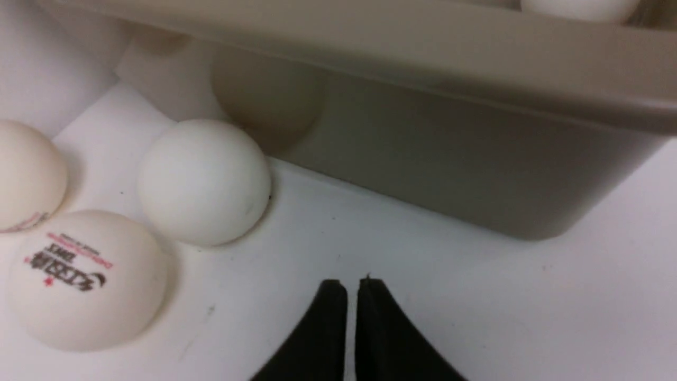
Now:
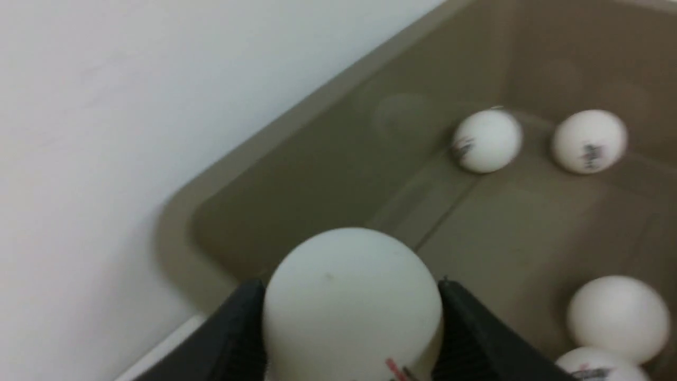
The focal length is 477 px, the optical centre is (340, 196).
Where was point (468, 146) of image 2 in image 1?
out of view
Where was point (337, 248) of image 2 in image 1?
moved
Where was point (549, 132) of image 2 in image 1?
out of view
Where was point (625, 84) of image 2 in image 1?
out of view
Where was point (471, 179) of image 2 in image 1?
out of view
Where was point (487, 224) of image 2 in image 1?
out of view
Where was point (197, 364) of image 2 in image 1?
on the gripper
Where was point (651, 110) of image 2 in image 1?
out of view
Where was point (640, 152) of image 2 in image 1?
out of view
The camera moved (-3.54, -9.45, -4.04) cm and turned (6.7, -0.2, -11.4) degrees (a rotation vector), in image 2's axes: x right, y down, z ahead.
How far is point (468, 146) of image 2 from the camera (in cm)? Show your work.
In image 1: out of view, so can't triangulate
Depth ≈ 30.4 cm
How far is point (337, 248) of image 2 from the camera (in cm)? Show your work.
In image 1: it moved, so can't triangulate
Depth ≈ 10.6 cm
